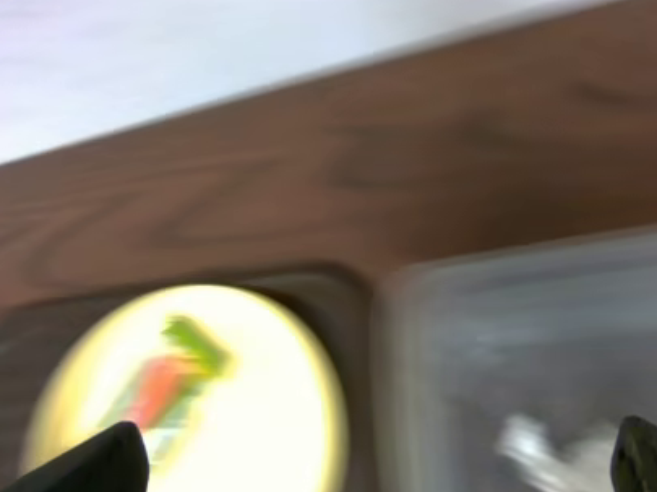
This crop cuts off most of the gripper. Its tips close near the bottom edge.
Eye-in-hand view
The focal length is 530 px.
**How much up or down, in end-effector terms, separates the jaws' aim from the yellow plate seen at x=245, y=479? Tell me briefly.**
You need 152 millimeters down.

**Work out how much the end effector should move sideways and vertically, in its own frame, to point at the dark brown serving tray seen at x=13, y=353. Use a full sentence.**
The gripper should go 245 millimeters to the left and 126 millimeters down.

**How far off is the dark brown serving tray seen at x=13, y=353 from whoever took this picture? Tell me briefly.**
That's 358 millimeters.

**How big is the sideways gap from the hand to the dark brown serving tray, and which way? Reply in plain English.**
For the dark brown serving tray: 245 millimeters to the left.

